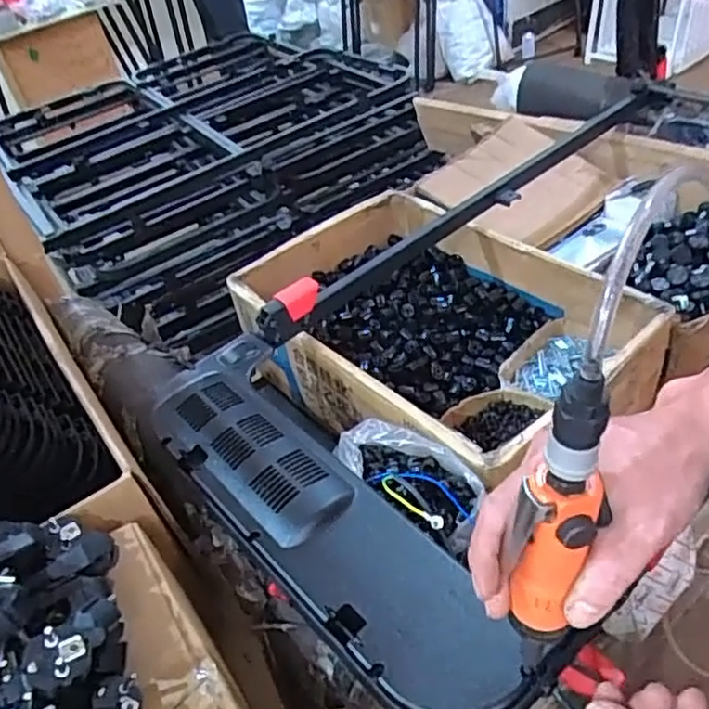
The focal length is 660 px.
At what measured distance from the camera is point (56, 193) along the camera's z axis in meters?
2.049

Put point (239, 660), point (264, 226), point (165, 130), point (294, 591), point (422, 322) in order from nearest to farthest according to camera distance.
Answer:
point (294, 591)
point (239, 660)
point (422, 322)
point (264, 226)
point (165, 130)

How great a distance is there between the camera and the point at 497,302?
100.3 cm

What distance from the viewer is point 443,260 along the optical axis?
3.546 feet

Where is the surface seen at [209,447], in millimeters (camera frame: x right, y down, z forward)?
(-144, 92, 658)

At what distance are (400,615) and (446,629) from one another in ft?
0.121

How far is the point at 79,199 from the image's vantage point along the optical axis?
2116mm

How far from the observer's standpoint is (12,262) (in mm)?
994

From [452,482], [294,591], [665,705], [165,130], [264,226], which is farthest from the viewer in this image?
[165,130]

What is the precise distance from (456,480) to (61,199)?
1845mm

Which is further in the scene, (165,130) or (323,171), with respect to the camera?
(165,130)

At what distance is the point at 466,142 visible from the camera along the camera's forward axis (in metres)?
1.554

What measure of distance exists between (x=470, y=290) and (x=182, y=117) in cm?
138.8

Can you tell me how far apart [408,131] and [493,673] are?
161.8 cm

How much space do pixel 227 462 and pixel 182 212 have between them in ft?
3.755

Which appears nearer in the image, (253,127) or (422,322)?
(422,322)

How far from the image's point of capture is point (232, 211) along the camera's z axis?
5.543 ft

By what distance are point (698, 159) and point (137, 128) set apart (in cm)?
160.7

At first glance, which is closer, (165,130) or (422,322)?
(422,322)

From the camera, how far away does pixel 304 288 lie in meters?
0.819

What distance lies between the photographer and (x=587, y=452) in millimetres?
309

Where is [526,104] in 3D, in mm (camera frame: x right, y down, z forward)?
(331, -481, 1279)

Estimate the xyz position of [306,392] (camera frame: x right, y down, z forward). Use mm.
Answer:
(-67, 53, 933)
